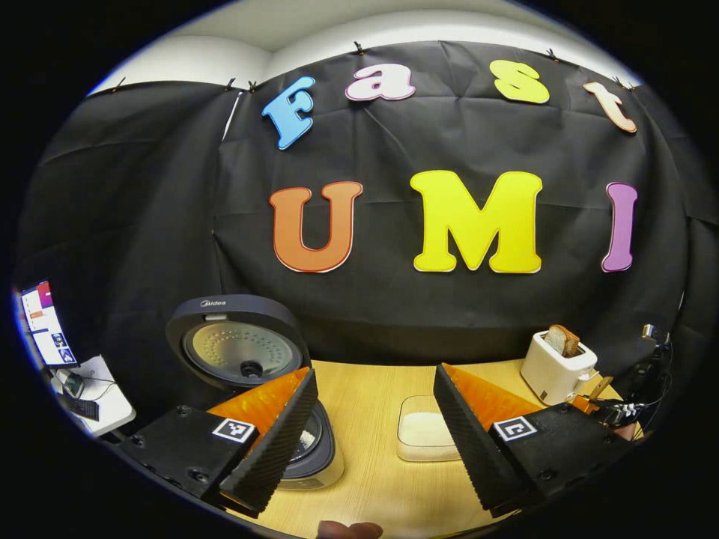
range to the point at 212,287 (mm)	790
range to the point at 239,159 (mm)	739
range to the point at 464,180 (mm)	464
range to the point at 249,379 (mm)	332
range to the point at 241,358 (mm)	325
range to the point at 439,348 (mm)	602
